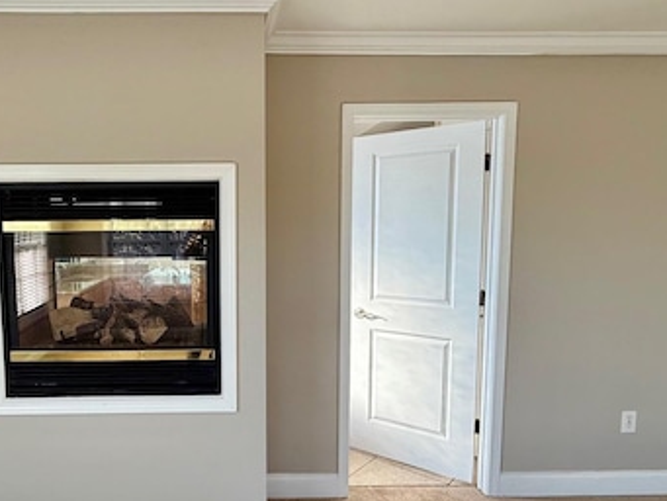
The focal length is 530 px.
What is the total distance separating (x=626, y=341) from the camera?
310cm

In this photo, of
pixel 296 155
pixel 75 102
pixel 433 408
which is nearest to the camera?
pixel 75 102

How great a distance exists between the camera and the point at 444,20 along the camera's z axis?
2.59 meters

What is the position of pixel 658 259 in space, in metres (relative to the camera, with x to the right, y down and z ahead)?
(1.59, 0.06, 3.10)

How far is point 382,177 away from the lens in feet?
10.7

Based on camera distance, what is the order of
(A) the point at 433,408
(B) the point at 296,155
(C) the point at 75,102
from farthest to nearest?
1. (A) the point at 433,408
2. (B) the point at 296,155
3. (C) the point at 75,102

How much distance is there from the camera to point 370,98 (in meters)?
2.75

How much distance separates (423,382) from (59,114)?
241 cm

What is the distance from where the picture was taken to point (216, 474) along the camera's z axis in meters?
2.15

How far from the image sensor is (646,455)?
3143mm

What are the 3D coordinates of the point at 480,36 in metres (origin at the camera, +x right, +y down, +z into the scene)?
(0.65, -1.02, 2.79)

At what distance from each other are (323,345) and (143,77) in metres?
1.56

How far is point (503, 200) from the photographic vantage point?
9.57 feet

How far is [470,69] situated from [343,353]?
1.55 m

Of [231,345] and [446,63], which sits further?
[446,63]

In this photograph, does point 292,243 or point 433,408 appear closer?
point 292,243

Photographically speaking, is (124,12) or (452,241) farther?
(452,241)

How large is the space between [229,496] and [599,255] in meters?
2.20

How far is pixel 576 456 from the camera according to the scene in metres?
3.07

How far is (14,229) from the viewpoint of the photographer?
1922 mm

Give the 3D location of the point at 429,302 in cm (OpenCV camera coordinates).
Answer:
(50, 30, 315)

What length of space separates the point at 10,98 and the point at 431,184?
7.11ft

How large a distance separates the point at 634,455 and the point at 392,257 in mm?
1614
